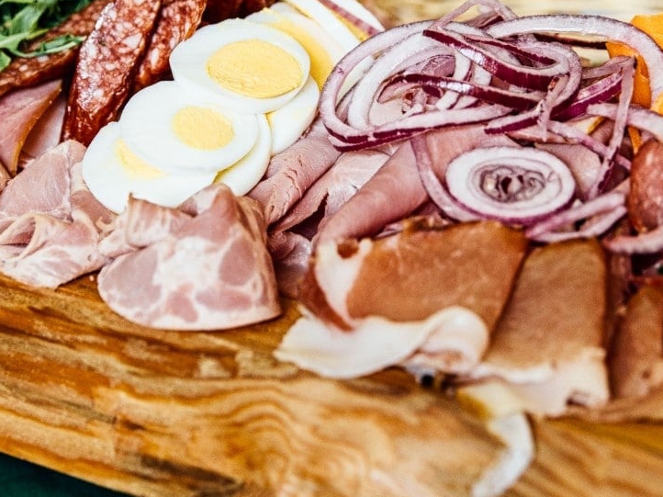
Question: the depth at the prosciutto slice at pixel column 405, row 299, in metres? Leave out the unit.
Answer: 0.609

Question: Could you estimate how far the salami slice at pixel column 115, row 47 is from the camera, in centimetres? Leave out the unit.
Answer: 69.6

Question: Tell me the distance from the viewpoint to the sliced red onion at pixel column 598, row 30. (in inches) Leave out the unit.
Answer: 26.9

